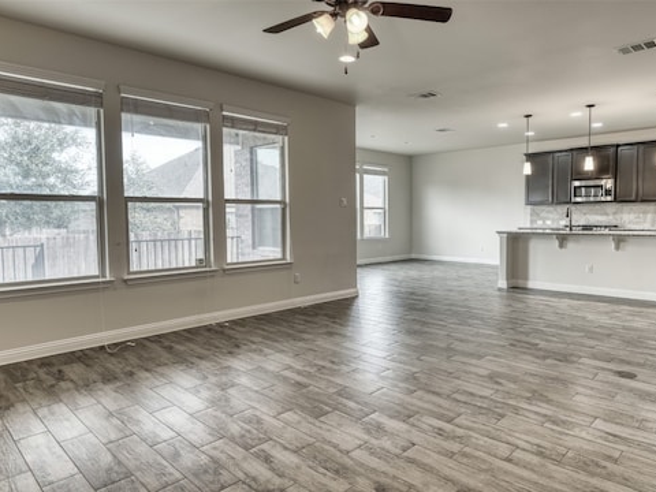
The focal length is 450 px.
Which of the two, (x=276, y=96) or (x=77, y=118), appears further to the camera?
(x=276, y=96)

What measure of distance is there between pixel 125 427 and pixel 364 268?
24.6 ft

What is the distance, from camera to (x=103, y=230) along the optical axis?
435 centimetres

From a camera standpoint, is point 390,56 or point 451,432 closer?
point 451,432

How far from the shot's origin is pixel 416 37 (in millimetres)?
3900

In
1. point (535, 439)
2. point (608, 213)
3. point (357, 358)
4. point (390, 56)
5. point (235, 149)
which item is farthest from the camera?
point (608, 213)

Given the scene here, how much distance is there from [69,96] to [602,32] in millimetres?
4628

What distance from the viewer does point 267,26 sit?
3.83m

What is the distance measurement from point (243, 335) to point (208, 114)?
93.7 inches

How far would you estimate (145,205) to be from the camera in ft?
15.2

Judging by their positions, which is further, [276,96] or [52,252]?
[276,96]

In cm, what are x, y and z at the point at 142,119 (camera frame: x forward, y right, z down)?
(456, -177, -122)

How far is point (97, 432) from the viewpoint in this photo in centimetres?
262

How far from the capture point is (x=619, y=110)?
20.9 feet

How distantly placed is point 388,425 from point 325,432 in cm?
35

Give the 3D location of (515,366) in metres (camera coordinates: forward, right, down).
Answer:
(3.37, 1.46, 0.94)

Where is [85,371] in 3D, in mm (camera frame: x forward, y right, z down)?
(3640, -1837, 956)

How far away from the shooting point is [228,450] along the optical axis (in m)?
2.35

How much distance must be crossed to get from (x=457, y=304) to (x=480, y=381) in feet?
9.12

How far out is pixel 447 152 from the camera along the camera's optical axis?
1096 centimetres

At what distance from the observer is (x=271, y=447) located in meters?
2.35

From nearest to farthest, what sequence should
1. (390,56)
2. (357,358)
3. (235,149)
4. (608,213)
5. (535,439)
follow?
(535,439), (357,358), (390,56), (235,149), (608,213)

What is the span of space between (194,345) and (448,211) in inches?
322
